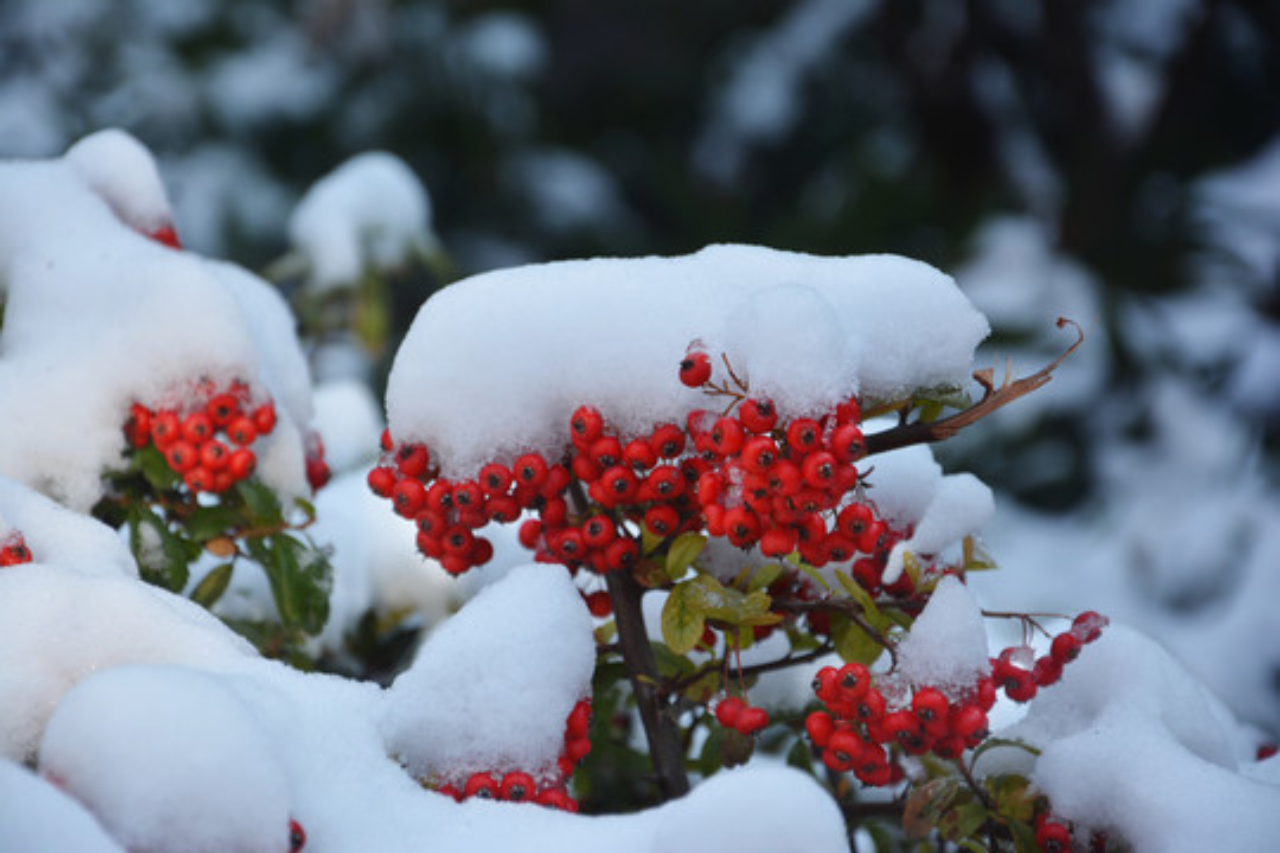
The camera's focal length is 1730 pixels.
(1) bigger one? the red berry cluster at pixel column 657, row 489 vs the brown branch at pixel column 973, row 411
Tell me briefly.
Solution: The red berry cluster is bigger.
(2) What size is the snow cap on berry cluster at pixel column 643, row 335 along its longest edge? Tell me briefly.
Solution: close to 127mm
